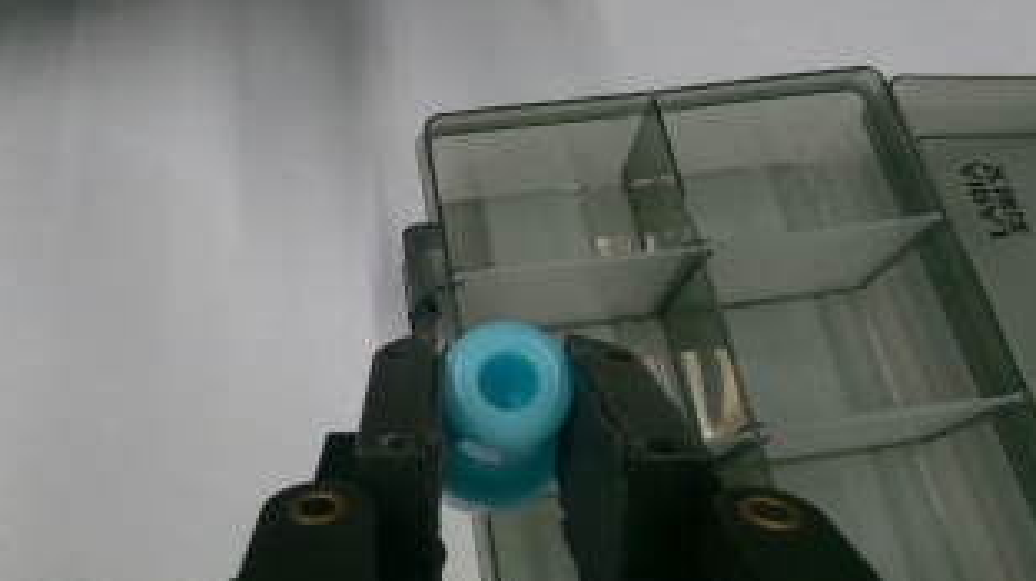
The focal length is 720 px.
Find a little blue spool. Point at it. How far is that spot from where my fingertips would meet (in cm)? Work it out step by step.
Where the fingertips would meet: pixel (483, 393), depth: about 11.2 cm
Little blue spool: pixel (499, 413), depth: about 8.2 cm
Forward = object depth - fingertip depth = 8.2 - 11.2 = -3.0 cm
Right of the fingertips: about -0.1 cm
Down from the fingertips: about 0.0 cm
Distance = sqrt(forward^2 + right^2 + down^2) = sqrt((-3.0)^2 + (-0.1)^2 + 0.0^2) = 3.0 cm
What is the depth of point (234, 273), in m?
0.226
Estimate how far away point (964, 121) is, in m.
0.220
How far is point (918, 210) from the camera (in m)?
0.192
